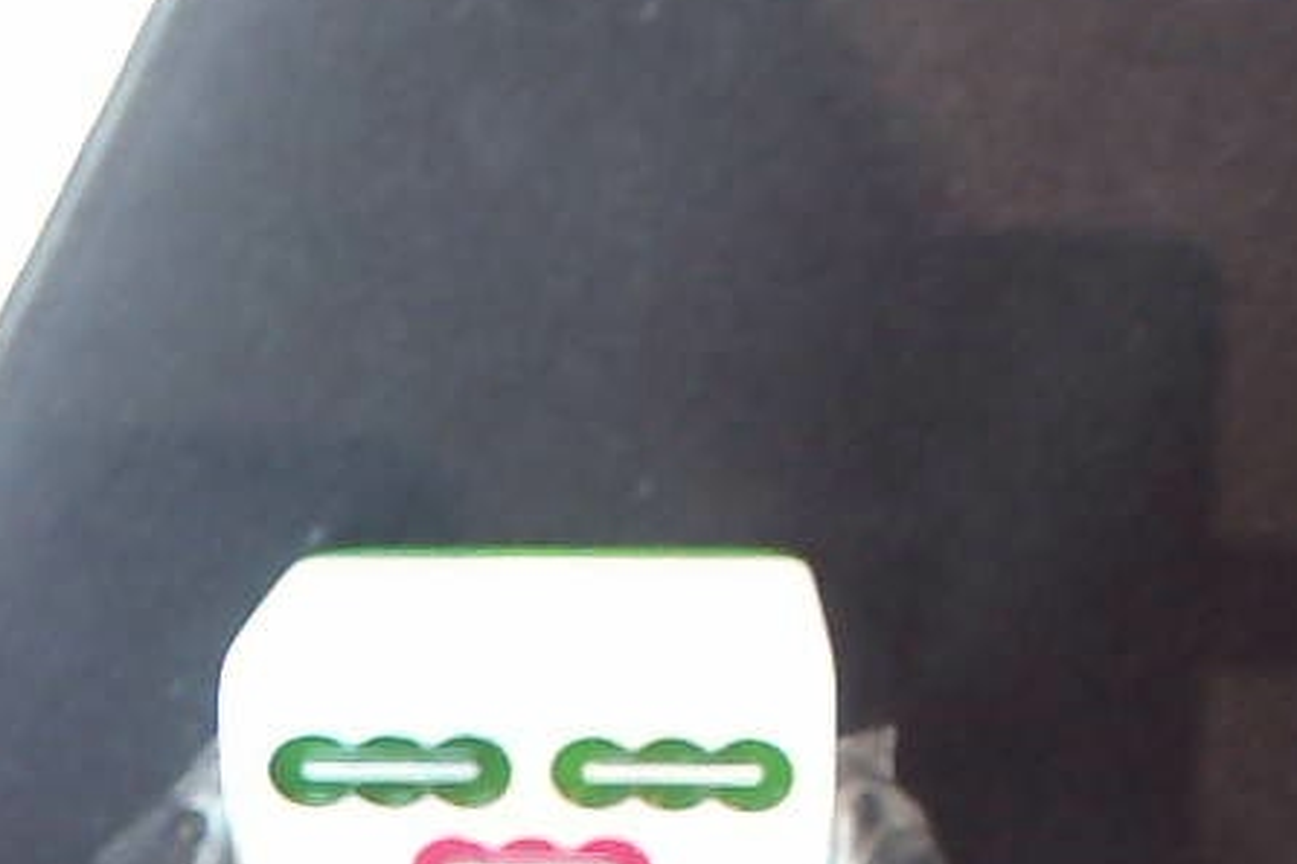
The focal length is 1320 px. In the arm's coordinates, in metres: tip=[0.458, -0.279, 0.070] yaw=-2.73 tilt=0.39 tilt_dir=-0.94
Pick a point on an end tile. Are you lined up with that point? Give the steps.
End tile: at (530, 804)
Going straight down, the gripper lands at: (535, 814)
Gap right in the image ≈ 0.000 m
Gap up in the image ≈ 0.002 m
Image right, in the arm's axes = (cos(yaw), sin(yaw)) = (cos(-2.73), sin(-2.73)) = (-0.916, -0.400)
Image up, in the arm's axes = (-sin(yaw), cos(yaw)) = (0.400, -0.916)
Move = gap right · image right + gap up · image up = 0.000 · (-0.916, -0.400) + 0.002 · (0.400, -0.916) = (0.001, -0.002) m
New position = tip + move = (0.458, -0.279) + (0.001, -0.002) = (0.459, -0.281) m
Distance to move = √(0.001² + (-0.002)²) = 0.002 m
Lined up (within 0.02 m)? 0.002 < 0.02, so yes
